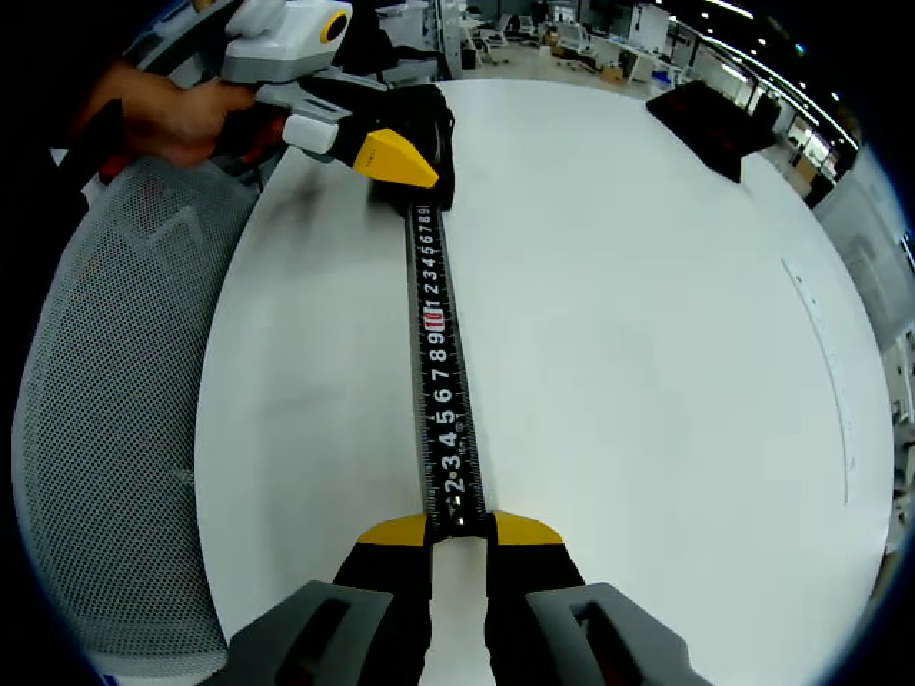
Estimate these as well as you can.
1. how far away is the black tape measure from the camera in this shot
~10.5 centimetres
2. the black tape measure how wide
~2.2 centimetres
